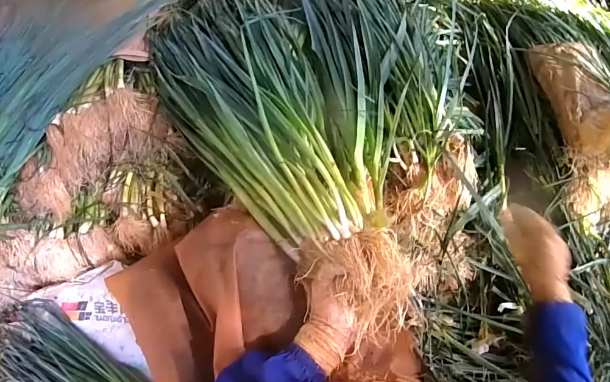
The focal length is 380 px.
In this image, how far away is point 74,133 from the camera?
2.069 feet

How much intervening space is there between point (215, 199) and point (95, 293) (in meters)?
0.411

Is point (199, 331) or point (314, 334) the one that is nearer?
point (314, 334)

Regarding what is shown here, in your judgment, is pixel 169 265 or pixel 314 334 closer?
pixel 314 334

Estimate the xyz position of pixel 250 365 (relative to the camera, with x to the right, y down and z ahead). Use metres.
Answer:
(-0.067, 0.210, 0.416)

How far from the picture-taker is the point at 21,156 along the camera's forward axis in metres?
0.620

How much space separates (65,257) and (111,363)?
0.895ft

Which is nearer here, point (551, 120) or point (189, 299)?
point (189, 299)

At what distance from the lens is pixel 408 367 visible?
0.465 m

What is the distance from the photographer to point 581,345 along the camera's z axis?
351mm

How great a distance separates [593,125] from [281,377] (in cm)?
89.0

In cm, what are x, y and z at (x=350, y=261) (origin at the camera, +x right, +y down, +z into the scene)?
(5.5, 8.5, 44.9)

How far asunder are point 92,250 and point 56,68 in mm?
414

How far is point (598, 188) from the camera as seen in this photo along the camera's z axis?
74.4 centimetres

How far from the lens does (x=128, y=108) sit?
0.664 meters

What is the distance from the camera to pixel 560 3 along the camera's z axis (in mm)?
927

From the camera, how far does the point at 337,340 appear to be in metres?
0.440

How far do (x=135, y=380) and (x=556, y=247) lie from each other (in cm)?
84.4

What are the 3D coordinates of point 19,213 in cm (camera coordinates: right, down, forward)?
(-64.0, 2.0, 66.1)

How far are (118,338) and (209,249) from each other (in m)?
0.470

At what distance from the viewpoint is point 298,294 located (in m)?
0.486

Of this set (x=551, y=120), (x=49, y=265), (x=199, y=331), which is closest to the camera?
(x=199, y=331)

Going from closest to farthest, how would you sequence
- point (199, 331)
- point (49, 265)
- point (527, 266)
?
1. point (527, 266)
2. point (199, 331)
3. point (49, 265)
